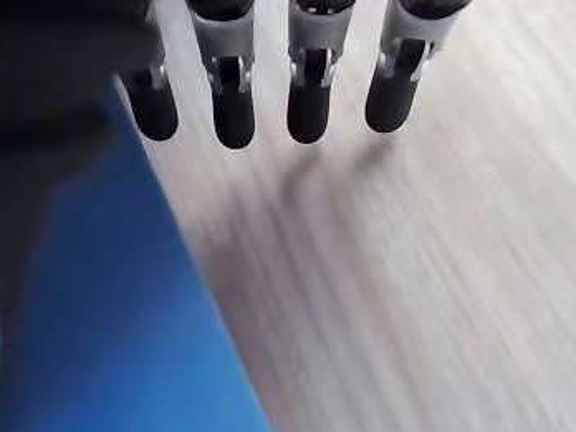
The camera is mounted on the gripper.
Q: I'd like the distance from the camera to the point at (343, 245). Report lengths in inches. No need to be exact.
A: 8
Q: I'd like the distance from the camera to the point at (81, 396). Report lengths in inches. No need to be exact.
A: 3
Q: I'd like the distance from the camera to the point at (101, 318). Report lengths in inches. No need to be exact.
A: 4
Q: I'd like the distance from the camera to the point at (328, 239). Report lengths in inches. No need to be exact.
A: 8
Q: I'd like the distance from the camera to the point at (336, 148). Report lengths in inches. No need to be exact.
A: 8
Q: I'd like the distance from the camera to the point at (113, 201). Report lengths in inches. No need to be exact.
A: 4
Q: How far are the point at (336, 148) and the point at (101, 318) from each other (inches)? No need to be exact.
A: 5
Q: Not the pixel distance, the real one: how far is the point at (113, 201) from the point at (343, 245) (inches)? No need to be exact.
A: 4
